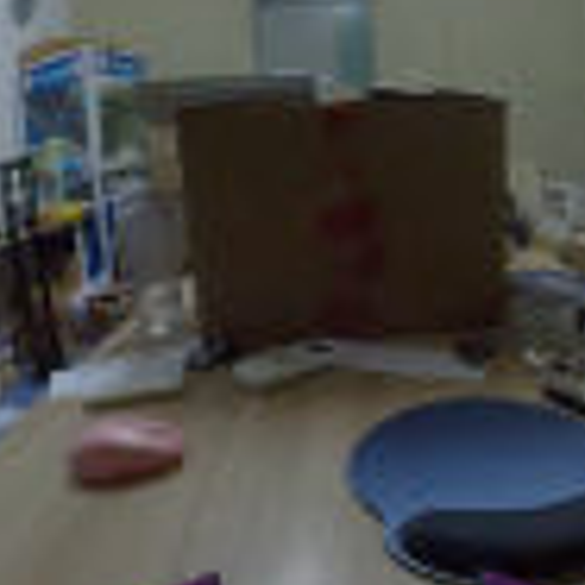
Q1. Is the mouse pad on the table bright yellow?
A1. No, it's blue.

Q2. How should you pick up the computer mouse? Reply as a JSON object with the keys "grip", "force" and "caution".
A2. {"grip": "pinch it across its two long sides from above", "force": "gentle", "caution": "its rounded shell may slip, so close evenly and avoid pressing the buttons"}

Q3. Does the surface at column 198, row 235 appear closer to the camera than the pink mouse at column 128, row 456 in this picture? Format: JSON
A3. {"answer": false}

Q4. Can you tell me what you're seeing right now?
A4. I see a cluttered wooden tabletop with a pink computer mouse, a blue mouse pad with a dark wrist rest, and a big brown box with red marks or tape down its middle, with shelving in the background.

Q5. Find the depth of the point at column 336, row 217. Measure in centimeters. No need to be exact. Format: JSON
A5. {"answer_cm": 68}

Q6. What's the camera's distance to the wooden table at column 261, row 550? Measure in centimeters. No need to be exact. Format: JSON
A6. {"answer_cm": 34}

